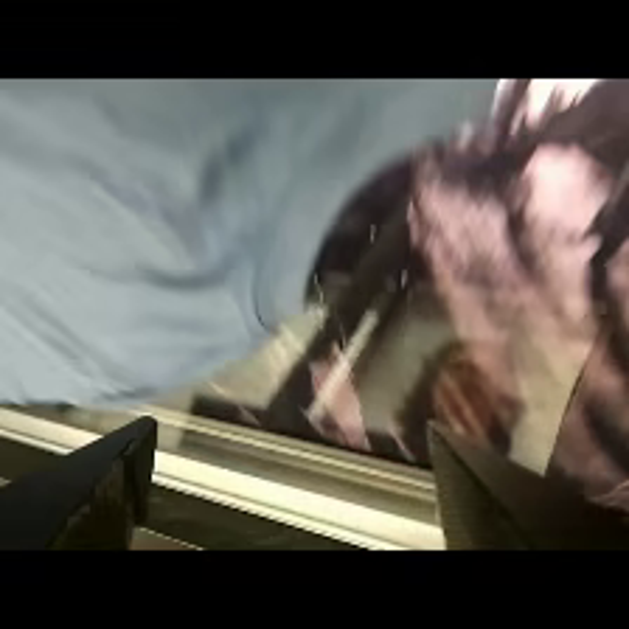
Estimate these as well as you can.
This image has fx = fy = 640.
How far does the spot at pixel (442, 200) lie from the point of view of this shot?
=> 0.247 metres
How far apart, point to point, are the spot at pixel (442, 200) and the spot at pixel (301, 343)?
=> 0.114 metres
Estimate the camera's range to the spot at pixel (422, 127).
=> 0.232 metres
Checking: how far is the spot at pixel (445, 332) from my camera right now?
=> 0.287 metres
